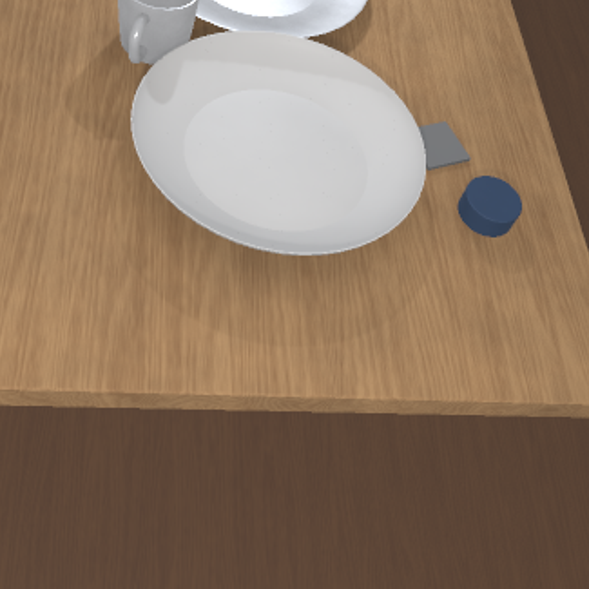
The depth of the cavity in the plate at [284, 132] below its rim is 33 millimetres.
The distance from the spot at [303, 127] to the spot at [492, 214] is 201 millimetres.
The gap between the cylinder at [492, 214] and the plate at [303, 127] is 46 millimetres.
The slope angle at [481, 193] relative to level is 0°.
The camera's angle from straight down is 35°.
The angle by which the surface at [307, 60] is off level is 37°.
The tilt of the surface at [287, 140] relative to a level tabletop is 0°.
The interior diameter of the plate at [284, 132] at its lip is 268 millimetres.
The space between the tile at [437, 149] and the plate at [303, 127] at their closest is 25 millimetres.
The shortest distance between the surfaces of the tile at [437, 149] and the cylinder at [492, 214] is 36 millimetres.
